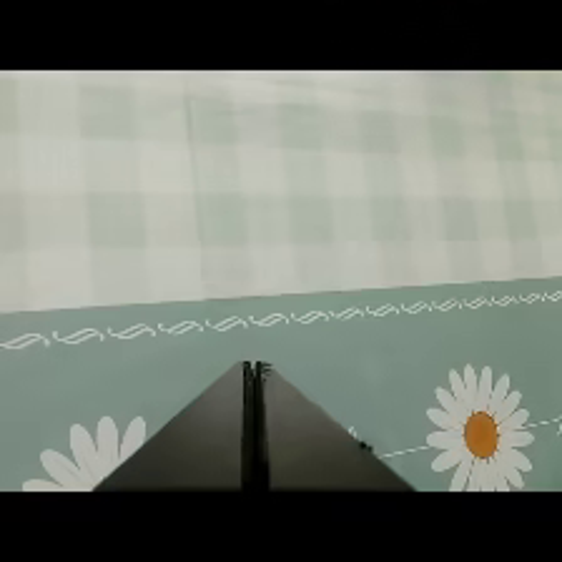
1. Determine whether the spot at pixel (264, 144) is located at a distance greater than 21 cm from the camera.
Yes.
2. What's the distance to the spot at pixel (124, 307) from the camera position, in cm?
40.1 cm.
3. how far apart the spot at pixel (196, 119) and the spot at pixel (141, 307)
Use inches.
5.8 in.
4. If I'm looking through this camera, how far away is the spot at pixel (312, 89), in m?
0.497 m.
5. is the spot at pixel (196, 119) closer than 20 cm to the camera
No.
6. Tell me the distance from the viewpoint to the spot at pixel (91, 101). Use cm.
41.4 cm.
